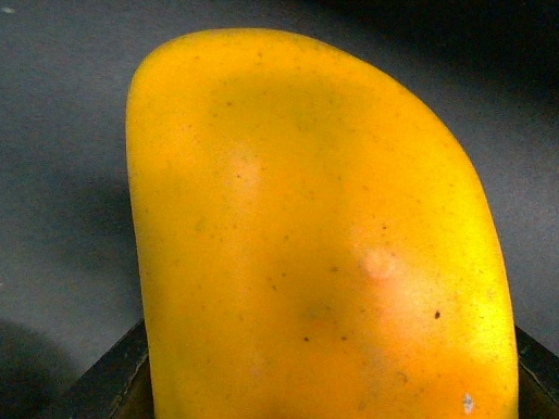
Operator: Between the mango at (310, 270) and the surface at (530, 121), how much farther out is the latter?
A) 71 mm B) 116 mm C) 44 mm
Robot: A
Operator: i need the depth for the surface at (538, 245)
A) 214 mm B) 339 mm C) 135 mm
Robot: C
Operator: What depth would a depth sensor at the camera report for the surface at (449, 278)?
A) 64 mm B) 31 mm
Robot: A
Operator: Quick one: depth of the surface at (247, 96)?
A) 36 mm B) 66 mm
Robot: B
